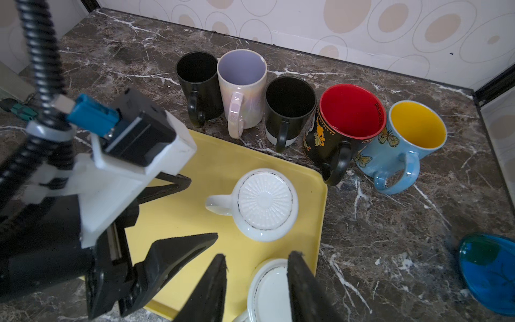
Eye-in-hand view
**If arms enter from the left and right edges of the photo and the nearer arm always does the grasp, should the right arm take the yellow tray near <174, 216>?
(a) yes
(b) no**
b

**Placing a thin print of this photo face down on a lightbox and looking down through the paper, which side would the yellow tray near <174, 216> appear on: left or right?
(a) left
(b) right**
b

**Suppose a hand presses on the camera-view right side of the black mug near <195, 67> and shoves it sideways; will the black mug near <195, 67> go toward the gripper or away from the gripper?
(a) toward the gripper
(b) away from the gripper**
b

